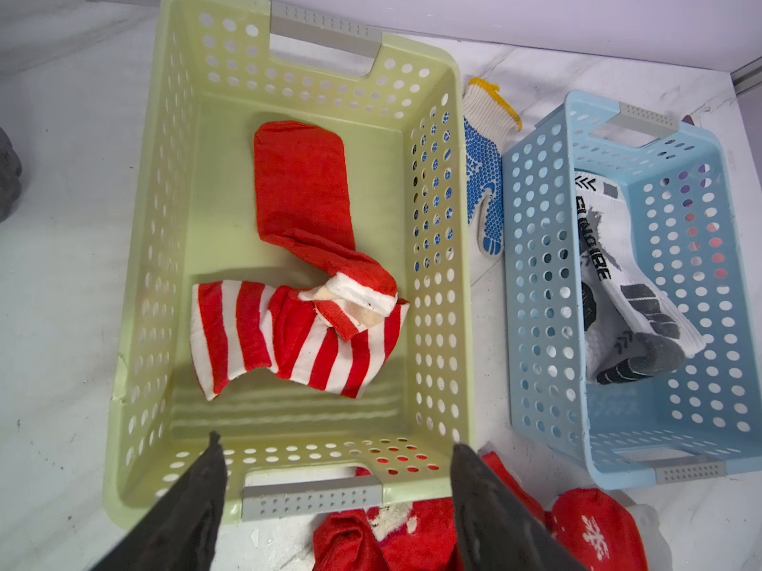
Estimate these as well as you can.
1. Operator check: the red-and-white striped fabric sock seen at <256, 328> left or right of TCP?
left
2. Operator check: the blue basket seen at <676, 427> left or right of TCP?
right
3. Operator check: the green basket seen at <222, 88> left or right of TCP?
left
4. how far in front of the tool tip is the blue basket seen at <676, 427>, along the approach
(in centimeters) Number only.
17.3
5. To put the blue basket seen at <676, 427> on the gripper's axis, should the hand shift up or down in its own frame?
down
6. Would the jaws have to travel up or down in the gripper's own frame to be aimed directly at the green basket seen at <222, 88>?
up
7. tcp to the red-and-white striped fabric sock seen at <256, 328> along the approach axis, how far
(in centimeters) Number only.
11.7
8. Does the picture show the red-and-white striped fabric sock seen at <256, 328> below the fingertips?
no
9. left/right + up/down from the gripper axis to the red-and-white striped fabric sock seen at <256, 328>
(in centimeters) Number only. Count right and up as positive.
[-5.8, -3.6]
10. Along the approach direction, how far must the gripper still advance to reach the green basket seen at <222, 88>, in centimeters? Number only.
24.5
